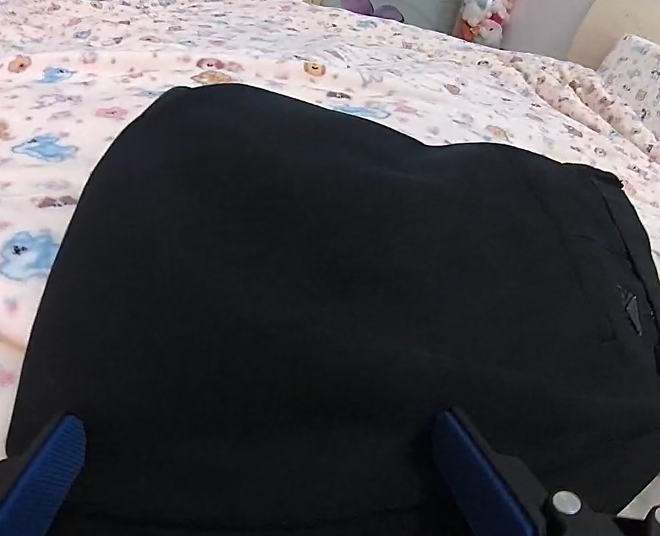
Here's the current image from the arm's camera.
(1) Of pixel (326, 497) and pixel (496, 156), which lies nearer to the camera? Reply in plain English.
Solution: Looks like pixel (326, 497).
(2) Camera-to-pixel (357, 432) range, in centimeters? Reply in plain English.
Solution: Looks like 11.7 centimetres.
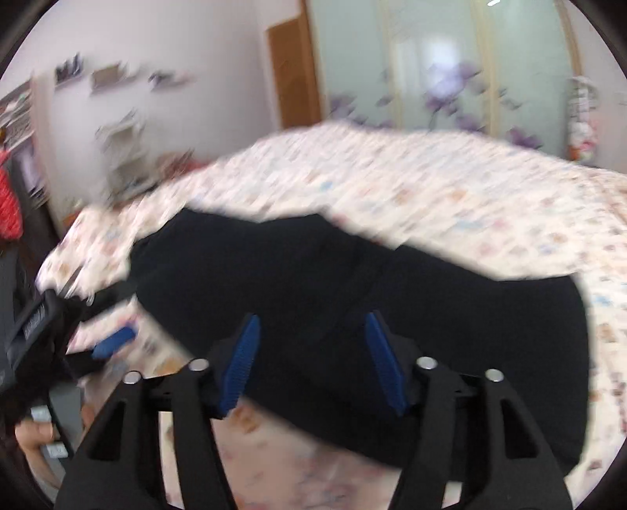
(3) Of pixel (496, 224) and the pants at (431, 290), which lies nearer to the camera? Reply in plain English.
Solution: Looks like the pants at (431, 290).
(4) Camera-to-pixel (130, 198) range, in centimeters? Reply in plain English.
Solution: Looks like 151.5 centimetres.
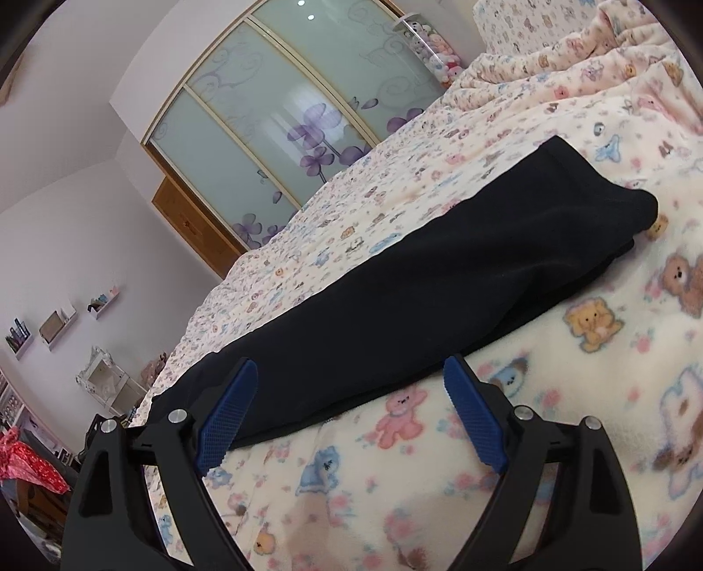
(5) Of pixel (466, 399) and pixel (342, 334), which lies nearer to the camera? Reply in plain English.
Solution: Looks like pixel (466, 399).
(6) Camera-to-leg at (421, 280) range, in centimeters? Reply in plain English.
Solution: Looks like 20.5 centimetres.
